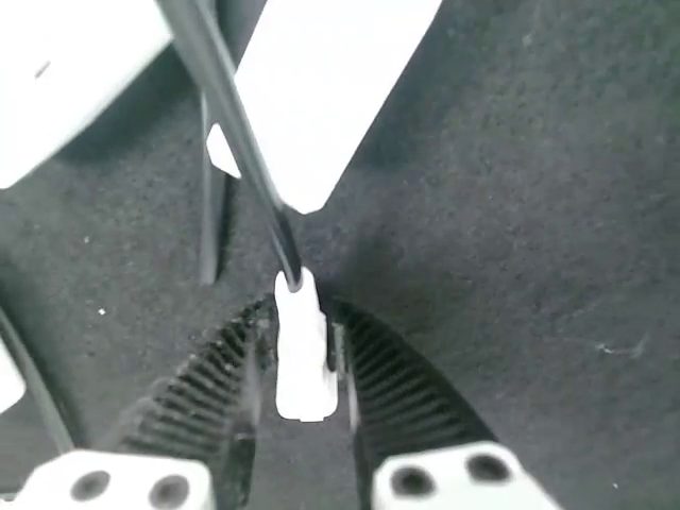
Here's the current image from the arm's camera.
What's the z-distance of the small white plug at column 301, row 368 from the camera?
1: 12.0 cm 2: 6.4 cm
1: 12.0 cm
Let me know the depth of pixel column 137, row 156.
1: 6.5 cm 2: 10.6 cm
2: 10.6 cm
Depth to pixel column 672, row 243, please.
1: 5.0 cm 2: 10.6 cm
2: 10.6 cm
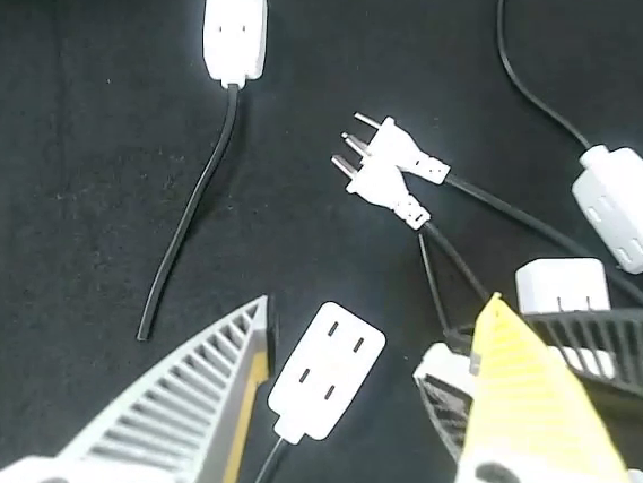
What's the z-distance of the plugs at column 627, row 205 from the camera?
1: 45.1 cm 2: 5.3 cm 3: 10.8 cm 4: 22.1 cm
4: 22.1 cm
Let me know the depth of pixel column 552, row 105.
1: 53.4 cm 2: 18.1 cm 3: 37.2 cm 4: 25.9 cm
4: 25.9 cm
Depth to the white outlet socket at column 326, row 370, please.
1: 14.5 cm 2: 21.6 cm
2: 21.6 cm
